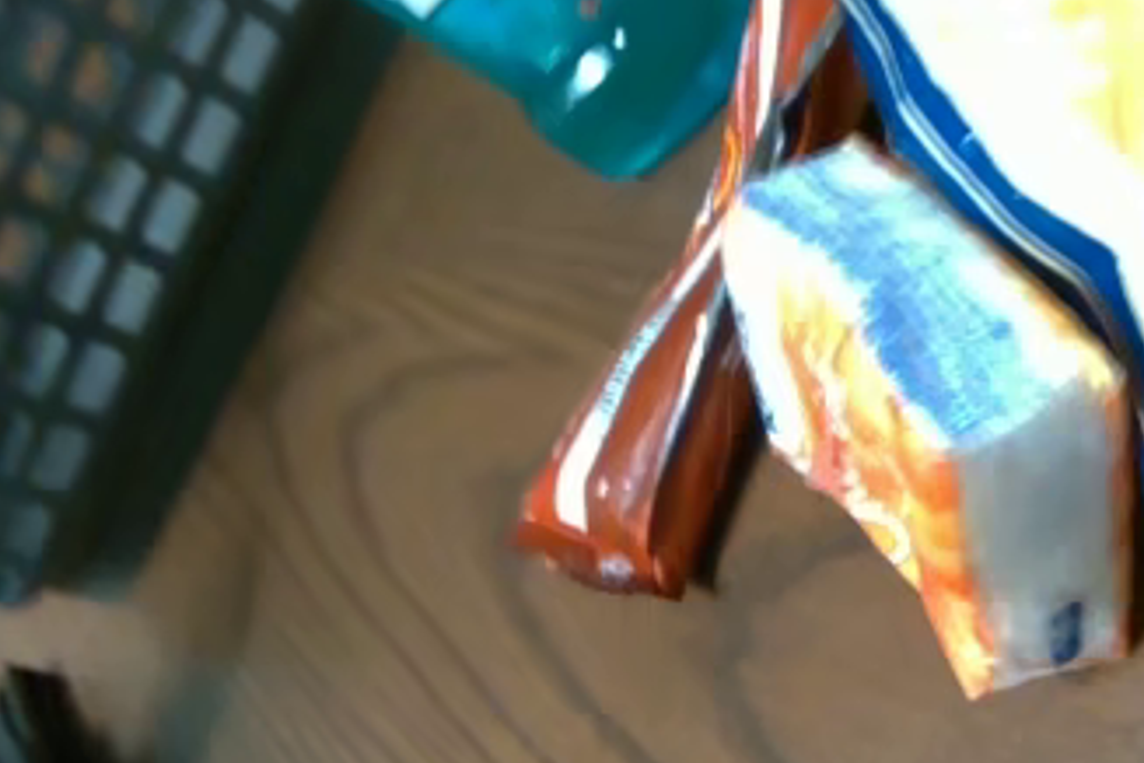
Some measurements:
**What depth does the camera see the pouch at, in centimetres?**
12.5 centimeters

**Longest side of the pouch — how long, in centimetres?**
8.2 centimeters

